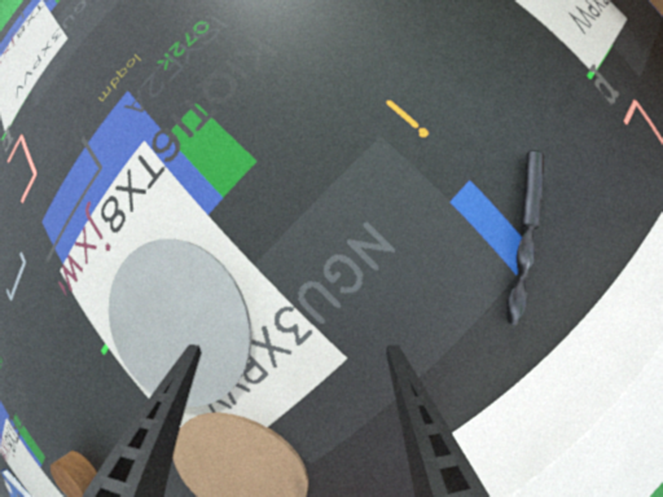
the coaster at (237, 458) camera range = 0.158 m.
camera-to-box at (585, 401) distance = 0.097 m.
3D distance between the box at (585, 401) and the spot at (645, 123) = 0.210 m.
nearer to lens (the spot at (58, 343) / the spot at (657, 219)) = The spot at (657, 219).
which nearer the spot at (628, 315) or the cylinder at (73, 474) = The spot at (628, 315).
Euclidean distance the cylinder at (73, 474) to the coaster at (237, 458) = 0.169 m.
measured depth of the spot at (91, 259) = 0.172 m.
